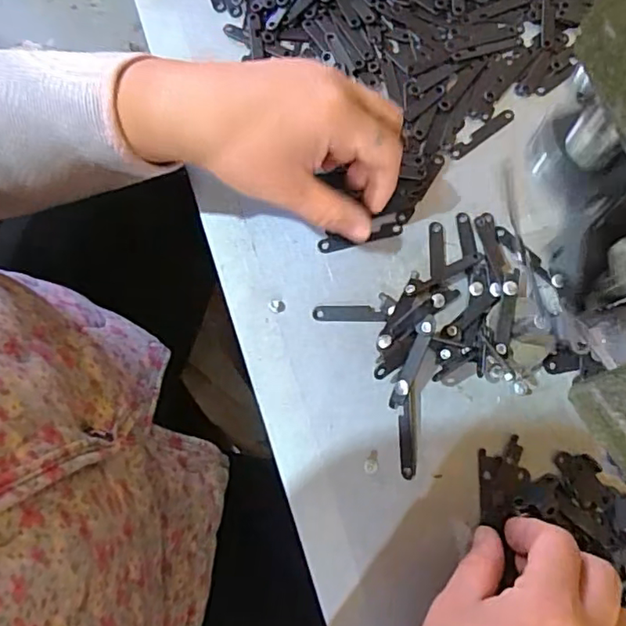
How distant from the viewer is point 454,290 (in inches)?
12.77

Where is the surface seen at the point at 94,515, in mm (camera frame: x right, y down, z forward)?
(-104, 97, 296)

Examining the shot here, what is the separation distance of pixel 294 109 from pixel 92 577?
9.16 inches

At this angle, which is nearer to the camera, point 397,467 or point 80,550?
point 80,550

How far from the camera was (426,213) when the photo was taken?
0.336 m

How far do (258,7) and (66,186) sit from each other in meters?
0.173

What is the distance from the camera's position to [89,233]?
0.572 metres

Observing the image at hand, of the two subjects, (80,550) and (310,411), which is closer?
(80,550)

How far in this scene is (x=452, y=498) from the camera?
0.308 m

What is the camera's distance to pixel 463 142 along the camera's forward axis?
0.341m

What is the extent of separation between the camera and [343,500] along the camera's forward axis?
31.5cm

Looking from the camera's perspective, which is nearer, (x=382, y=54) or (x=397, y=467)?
(x=397, y=467)

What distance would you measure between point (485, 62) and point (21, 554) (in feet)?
1.186

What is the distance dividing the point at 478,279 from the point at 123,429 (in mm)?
222

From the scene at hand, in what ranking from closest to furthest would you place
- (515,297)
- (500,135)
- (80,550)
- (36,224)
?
(80,550), (515,297), (500,135), (36,224)

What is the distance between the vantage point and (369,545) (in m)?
0.310

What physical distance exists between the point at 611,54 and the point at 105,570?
299mm

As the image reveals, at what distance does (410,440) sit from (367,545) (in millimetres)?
59

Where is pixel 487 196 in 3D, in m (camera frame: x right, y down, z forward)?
(0.110, -0.073, 0.334)

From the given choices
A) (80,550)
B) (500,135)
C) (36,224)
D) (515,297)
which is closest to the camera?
(80,550)

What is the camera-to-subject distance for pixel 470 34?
350mm

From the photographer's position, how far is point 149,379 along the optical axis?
1.432 ft

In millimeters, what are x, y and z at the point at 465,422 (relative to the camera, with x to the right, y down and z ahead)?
(88, 61, 314)
